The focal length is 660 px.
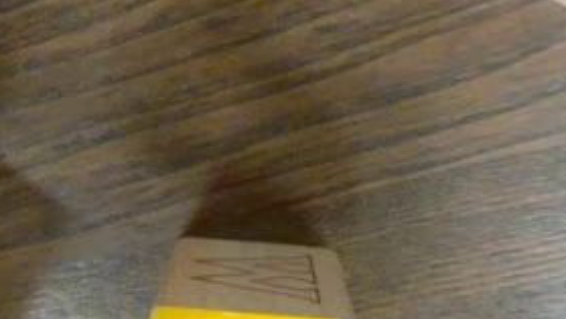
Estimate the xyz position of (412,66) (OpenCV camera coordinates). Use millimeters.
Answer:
(23, -17, 121)

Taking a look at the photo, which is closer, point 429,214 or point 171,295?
point 171,295

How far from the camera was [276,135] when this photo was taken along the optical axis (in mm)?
124

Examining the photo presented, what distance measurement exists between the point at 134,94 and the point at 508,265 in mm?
78

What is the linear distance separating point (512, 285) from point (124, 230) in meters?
0.076

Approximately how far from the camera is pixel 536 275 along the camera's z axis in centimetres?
13.0

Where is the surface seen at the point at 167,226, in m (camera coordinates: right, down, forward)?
(-0.023, 0.013, 0.127)

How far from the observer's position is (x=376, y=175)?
0.126 metres

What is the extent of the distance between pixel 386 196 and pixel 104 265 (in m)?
0.057

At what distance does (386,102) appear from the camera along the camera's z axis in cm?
12.3

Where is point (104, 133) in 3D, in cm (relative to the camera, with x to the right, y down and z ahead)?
(-3.4, -0.5, 12.3)

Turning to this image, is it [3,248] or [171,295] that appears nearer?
[171,295]

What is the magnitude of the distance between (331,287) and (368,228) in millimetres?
22

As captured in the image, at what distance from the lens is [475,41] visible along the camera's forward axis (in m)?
0.121

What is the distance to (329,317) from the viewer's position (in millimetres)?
96

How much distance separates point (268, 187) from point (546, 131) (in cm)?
5.2

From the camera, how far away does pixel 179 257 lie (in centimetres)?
11.5

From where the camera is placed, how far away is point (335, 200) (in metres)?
0.126

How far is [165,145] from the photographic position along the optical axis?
0.123m

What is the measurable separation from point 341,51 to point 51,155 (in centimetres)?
5.8
